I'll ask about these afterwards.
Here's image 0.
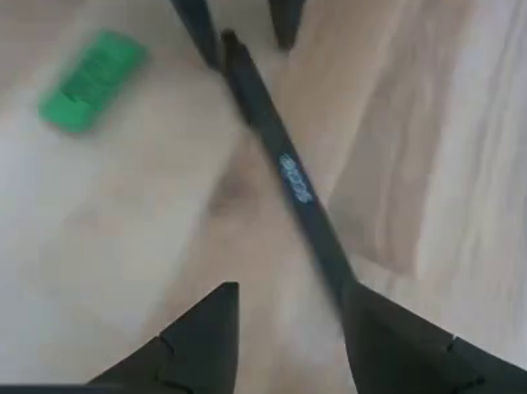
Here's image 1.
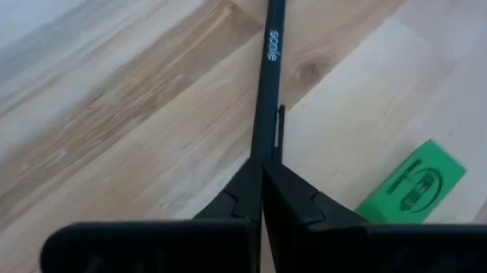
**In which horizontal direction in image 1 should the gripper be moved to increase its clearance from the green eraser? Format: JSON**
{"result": "left"}

